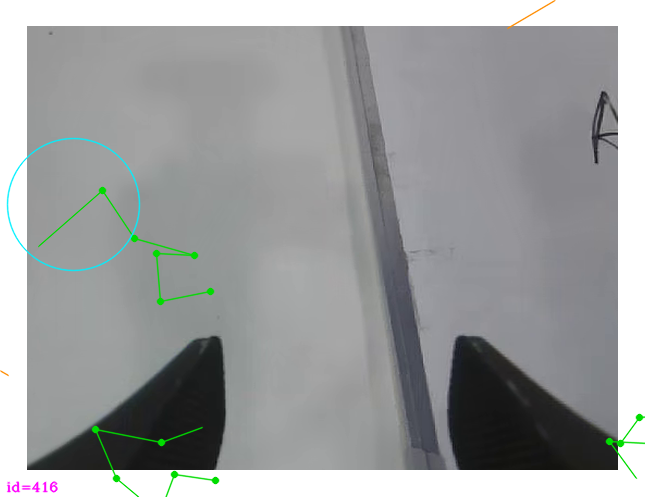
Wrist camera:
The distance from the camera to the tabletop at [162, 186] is 0.401 metres.
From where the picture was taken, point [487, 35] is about 0.435 metres away.
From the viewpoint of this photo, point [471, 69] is 0.422 metres away.
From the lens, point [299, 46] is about 0.448 metres away.
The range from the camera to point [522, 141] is 0.394 metres.
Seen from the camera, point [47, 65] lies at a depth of 0.452 metres.
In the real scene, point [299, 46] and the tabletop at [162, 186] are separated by 0.166 metres, point to point.
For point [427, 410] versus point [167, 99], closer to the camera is point [427, 410].
